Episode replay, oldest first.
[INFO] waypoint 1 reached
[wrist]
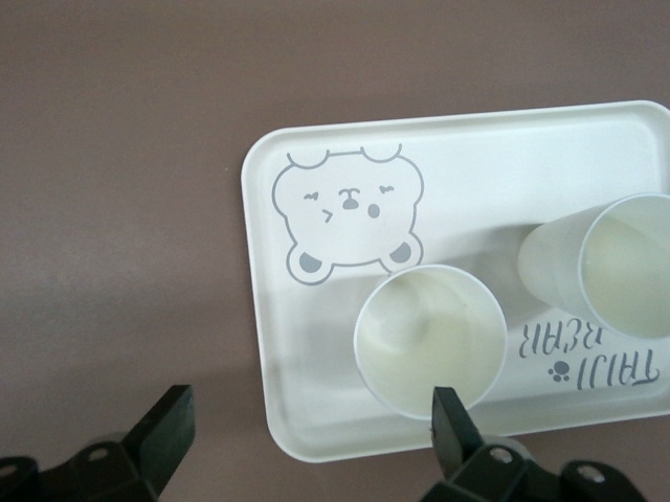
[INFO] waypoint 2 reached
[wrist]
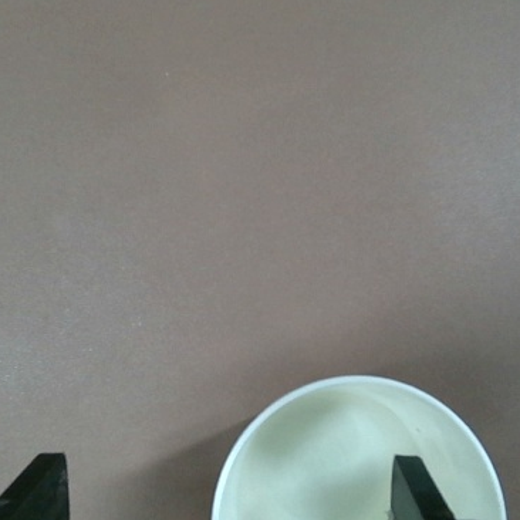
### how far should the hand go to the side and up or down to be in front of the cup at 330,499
right by 3.6 cm, down by 3.0 cm

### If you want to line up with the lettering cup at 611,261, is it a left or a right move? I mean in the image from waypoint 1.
right

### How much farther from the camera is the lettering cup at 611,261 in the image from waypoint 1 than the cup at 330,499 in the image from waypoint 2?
5.4 cm

